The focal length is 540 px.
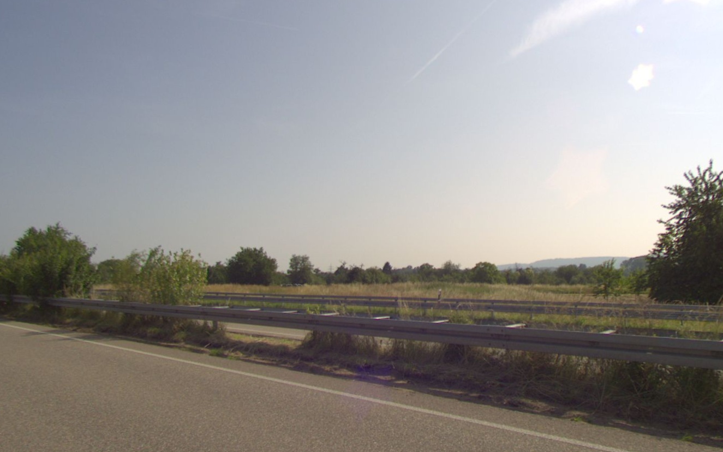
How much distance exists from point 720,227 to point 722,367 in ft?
107

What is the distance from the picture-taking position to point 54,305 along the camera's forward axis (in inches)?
801

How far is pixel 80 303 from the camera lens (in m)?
18.4

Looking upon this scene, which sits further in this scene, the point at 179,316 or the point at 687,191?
the point at 687,191

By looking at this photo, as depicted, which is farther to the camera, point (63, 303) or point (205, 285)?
point (63, 303)

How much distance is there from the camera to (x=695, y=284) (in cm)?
3402

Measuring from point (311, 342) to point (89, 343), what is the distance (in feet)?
15.9

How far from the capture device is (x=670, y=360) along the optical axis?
18.2 ft

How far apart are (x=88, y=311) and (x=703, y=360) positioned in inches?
718

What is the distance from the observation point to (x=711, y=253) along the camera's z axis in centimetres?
3231

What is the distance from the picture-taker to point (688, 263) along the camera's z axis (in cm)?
3485

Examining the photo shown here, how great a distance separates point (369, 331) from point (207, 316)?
212 inches

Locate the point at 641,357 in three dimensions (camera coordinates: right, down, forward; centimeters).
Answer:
(312, 143, 576)

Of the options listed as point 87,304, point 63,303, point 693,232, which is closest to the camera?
point 87,304

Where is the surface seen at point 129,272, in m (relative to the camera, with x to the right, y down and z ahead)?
(-6.67, 1.34, 16.28)

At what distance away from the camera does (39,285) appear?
20532 millimetres

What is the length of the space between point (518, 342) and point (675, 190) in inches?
1493

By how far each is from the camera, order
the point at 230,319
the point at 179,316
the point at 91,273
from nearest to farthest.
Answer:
the point at 230,319
the point at 179,316
the point at 91,273

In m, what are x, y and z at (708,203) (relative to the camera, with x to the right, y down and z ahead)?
(24.22, -1.56, 36.34)

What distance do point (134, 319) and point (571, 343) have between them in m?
12.9

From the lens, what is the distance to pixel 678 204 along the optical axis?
37.2 meters

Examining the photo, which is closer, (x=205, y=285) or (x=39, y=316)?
(x=205, y=285)

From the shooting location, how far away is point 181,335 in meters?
13.3
